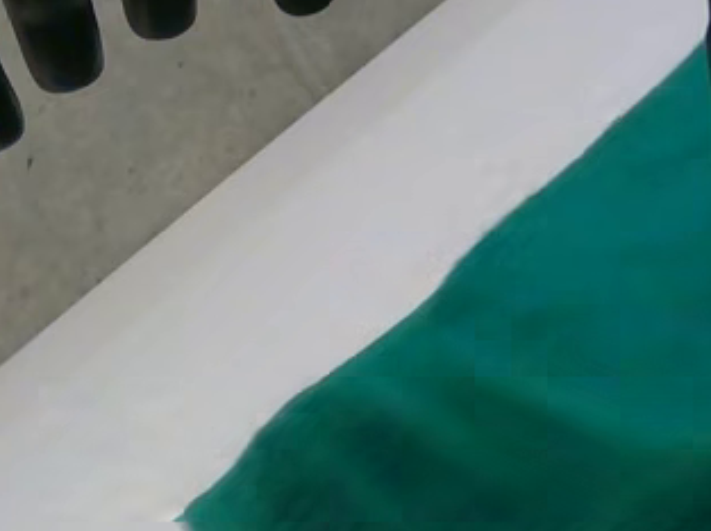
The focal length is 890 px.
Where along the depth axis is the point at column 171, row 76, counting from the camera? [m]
about 0.669 m

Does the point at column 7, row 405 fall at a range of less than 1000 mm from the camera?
yep

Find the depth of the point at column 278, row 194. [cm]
about 56.7 cm

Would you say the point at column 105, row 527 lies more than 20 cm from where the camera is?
yep

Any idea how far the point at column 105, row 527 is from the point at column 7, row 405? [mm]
about 252 mm

